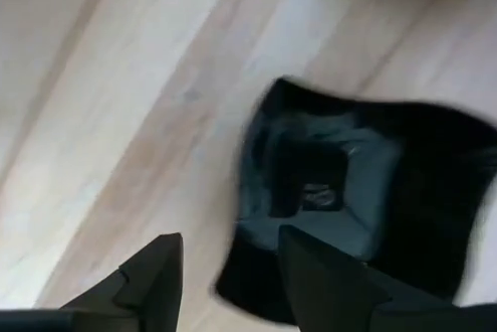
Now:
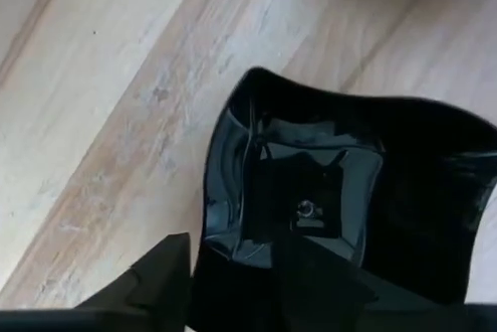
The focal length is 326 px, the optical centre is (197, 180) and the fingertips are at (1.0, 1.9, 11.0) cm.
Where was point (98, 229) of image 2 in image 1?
[138, 217]
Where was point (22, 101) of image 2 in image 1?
[69, 103]
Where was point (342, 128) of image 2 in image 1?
[361, 125]
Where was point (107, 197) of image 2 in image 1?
[145, 188]
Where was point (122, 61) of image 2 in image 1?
[158, 66]
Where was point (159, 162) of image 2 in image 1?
[191, 156]
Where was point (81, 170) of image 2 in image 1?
[121, 165]
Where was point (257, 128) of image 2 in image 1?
[281, 128]
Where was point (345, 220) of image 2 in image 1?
[361, 208]
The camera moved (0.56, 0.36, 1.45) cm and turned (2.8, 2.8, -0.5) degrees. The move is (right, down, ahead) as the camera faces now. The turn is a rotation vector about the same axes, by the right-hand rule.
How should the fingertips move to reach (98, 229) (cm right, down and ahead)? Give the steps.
Same point in image 1: (138, 217)
Lens distortion: small
Corrected for the turn = (138, 217) rotated by (-2.8, -2.8, 0.5) degrees = (121, 233)
Shift in x = 121 − 98 = 23 px
Pixels from centre = 121 − 197 = -76 px
Depth = (focal length × move right − pixels from centre × move ahead) / shift = (326 × 0.56 − (-76) × 1.45) / 23 = (182.56 − (-110.2)) / 23 = 292.76 / 23 = 12.7 cm
Right of the camera = (x − centre x) × depth / focal length = (98 − 197) × 12.7 / 326 = -3.9 cm
Down from the camera = (y − centre y) × depth / focal length = (229 − 180) × 12.7 / 326 = 1.9 cm
From the fingertips = (right, down, depth) − fingertips = (-3.9, 1.9, 12.7) − (1.0, 1.9, 11.0) = (-4.9, 0.0, 1.7) cm
If I closed now, would that point be between the fingertips? no
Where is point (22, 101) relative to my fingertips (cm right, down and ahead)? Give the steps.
Same point in image 1: (69, 103)
Lens distortion: small
Corrected for the turn = (69, 103) rotated by (-2.8, -2.8, 0.5) degrees = (52, 117)
Shift in x = 52 − 22 = 30 px
Pixels from centre = 52 − 197 = -145 px
Depth = (focal length × move right − pixels from centre × move ahead) / shift = (326 × 0.56 − (-145) × 1.45) / 30 = (182.56 − (-210.25)) / 30 = 392.81 / 30 = 13.1 cm
Right of the camera = (x − centre x) × depth / focal length = (22 − 197) × 13.1 / 326 = -7.0 cm
Down from the camera = (y − centre y) × depth / focal length = (101 − 180) × 13.1 / 326 = -3.2 cm
From the fingertips = (right, down, depth) − fingertips = (-7.0, -3.2, 13.1) − (1.0, 1.9, 11.0) = (-8.0, -5.1, 2.1) cm
If I closed now, would that point be between the fingertips? no
